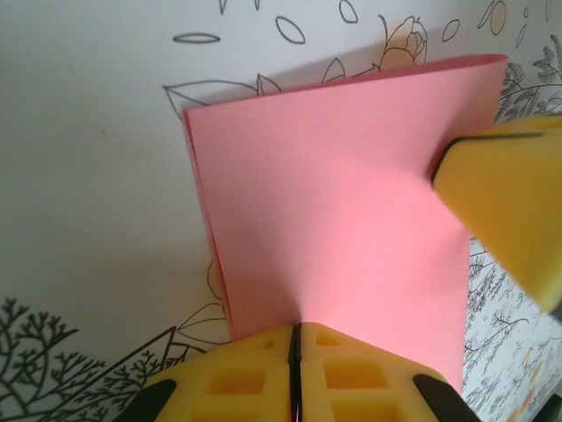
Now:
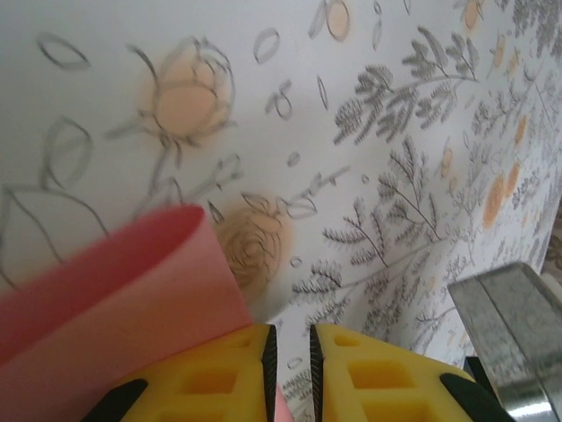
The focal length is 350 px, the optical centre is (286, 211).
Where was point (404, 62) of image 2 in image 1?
[534, 64]
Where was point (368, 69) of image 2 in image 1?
[508, 64]
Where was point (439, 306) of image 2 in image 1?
[514, 312]
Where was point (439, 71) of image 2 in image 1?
[559, 78]
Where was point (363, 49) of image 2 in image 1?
[509, 47]
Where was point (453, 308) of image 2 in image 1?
[524, 319]
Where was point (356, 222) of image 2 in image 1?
hidden
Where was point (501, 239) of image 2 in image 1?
out of view
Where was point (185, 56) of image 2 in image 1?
[405, 28]
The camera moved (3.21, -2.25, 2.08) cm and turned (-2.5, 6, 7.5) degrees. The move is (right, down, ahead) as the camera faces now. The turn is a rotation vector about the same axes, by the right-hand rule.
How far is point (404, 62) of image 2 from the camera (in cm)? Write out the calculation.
Same point in image 1: (534, 64)
Lens distortion: small
Corrected for the turn = (534, 64) rotated by (2.5, -6, -7.5) degrees = (466, 28)
Shift in x = 466 - 404 = 62 px
Pixels from centre = 466 - 286 = 180 px
Depth = (focal length * move right - pixels from centre * move ahead) / shift = (350 * 3.21 - 180 * 2.08) / 62 = (1123.5 - 374.4) / 62 = 749.1 / 62 = 12.1 cm
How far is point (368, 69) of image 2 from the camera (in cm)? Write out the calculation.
Same point in image 1: (508, 64)
Lens distortion: small
Corrected for the turn = (508, 64) rotated by (2.5, -6, -7.5) degrees = (443, 30)
Shift in x = 443 - 368 = 75 px
Pixels from centre = 443 - 286 = 157 px
Depth = (focal length * move right - pixels from centre * move ahead) / shift = (350 * 3.21 - 157 * 2.08) / 75 = (1123.5 - 326.56) / 75 = 796.94 / 75 = 10.6 cm
